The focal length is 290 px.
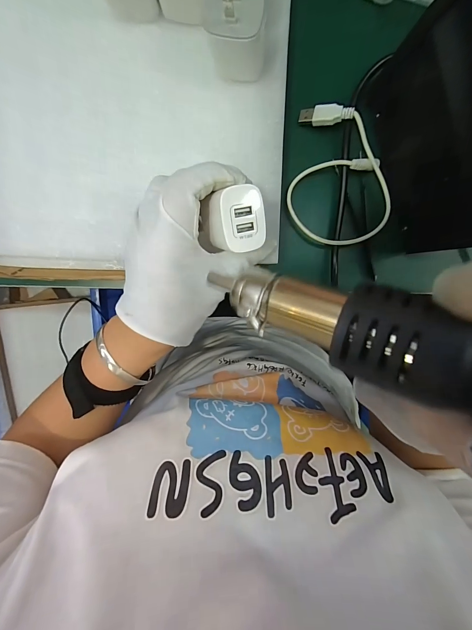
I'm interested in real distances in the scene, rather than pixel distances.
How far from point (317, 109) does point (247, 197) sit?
14.1 centimetres

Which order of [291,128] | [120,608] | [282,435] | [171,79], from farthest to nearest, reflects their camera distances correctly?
[291,128] → [171,79] → [282,435] → [120,608]

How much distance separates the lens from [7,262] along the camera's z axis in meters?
0.254

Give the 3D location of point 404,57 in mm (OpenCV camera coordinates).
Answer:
(116, -177, 197)

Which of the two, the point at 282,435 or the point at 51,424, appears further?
the point at 51,424

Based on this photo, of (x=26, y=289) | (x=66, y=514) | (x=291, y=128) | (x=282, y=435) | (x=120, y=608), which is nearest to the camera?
(x=120, y=608)

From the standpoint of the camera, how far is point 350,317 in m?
0.095

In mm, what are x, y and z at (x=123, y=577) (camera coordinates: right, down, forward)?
(-53, 124, 135)

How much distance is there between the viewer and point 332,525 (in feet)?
0.550

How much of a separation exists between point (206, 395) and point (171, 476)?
0.289ft

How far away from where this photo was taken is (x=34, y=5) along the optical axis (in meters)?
0.226

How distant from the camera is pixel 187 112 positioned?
0.787 feet

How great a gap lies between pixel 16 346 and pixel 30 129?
61.5cm

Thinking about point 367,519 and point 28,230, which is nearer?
point 367,519

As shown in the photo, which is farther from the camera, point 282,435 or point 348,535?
point 282,435

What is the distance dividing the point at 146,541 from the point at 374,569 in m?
0.121

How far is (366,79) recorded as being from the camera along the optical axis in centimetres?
23.4

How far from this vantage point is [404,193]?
25.5cm

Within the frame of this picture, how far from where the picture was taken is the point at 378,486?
0.184 metres

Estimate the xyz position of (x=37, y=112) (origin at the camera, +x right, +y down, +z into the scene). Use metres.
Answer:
(-0.162, -0.166, 0.233)

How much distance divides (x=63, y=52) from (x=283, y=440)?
351mm

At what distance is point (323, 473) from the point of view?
186mm
